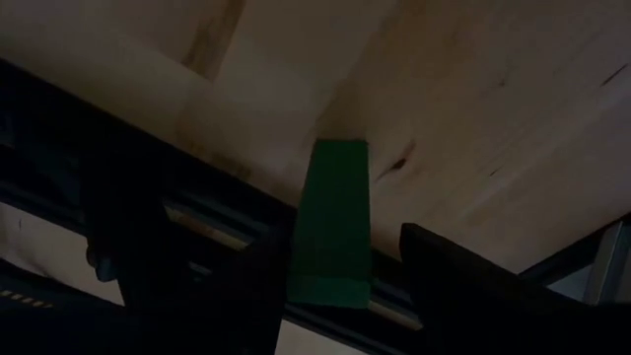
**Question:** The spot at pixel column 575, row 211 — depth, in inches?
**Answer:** The camera is separated from the spot at pixel column 575, row 211 by 6.1 inches.

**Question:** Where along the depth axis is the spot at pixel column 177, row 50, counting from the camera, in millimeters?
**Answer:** Along the camera's viewing axis, the spot at pixel column 177, row 50 is 127 millimeters out.

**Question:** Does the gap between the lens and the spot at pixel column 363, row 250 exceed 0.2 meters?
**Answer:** no

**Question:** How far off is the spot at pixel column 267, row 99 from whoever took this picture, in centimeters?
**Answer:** The estimated depth of the spot at pixel column 267, row 99 from the camera is 13.7 centimeters.

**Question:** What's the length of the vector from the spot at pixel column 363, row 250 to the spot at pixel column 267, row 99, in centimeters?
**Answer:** The spot at pixel column 363, row 250 and the spot at pixel column 267, row 99 sit about 7.8 centimeters from each other.

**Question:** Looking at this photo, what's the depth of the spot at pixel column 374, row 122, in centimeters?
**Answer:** Seen from the camera, the spot at pixel column 374, row 122 lies at a depth of 13.8 centimeters.

